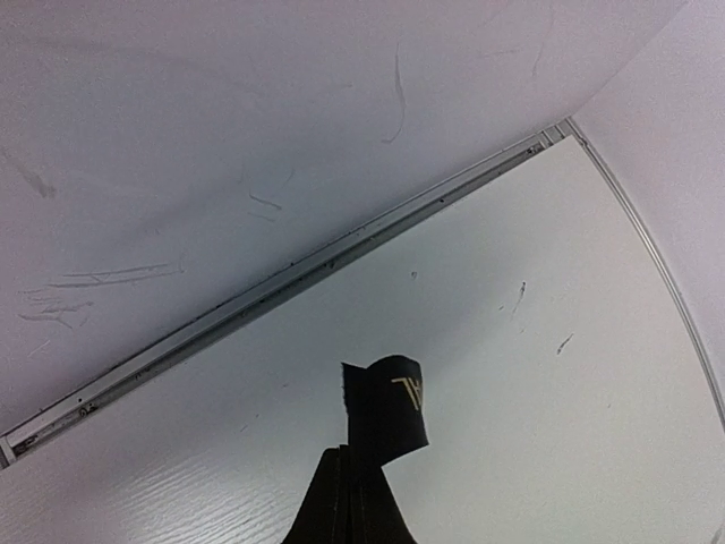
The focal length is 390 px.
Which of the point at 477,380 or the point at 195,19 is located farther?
the point at 477,380

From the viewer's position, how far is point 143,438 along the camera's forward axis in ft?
0.688

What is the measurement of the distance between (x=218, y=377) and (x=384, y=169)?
0.167 metres

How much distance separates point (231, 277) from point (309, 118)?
0.129 meters

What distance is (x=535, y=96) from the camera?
24.9cm

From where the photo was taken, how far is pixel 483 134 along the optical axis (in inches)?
10.42

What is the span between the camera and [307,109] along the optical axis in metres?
0.118

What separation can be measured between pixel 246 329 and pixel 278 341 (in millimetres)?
23

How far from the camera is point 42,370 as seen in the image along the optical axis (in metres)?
0.159

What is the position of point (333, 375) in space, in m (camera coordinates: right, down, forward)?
(-0.013, 0.073, 0.249)

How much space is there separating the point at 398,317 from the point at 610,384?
0.221 m

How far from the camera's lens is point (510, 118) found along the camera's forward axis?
0.268m

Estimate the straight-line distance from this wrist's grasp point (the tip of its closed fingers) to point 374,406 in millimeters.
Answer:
16

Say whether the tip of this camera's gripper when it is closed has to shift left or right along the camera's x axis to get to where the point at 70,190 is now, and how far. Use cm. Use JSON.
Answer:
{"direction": "left", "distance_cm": 7.4}

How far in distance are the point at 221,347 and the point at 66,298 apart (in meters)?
0.126

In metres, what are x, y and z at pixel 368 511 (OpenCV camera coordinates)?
(0.003, 0.047, 0.063)

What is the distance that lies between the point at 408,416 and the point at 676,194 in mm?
437

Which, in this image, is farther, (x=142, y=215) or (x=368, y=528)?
(x=142, y=215)

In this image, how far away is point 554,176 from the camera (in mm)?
349

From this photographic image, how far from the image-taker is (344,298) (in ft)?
0.877

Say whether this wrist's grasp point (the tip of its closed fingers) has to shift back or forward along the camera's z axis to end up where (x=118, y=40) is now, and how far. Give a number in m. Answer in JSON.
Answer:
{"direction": "back", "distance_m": 0.039}

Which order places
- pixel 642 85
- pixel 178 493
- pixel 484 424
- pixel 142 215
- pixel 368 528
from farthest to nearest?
pixel 642 85
pixel 484 424
pixel 178 493
pixel 142 215
pixel 368 528

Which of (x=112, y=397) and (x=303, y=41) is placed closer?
(x=303, y=41)

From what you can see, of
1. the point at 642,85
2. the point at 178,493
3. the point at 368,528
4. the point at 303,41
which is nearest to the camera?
the point at 368,528

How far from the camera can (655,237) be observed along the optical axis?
374 mm

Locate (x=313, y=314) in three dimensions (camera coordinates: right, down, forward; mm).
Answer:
(-27, 33, 259)

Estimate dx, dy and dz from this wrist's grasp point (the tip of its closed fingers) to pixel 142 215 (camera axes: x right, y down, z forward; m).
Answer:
(-0.070, -0.068, 0.021)
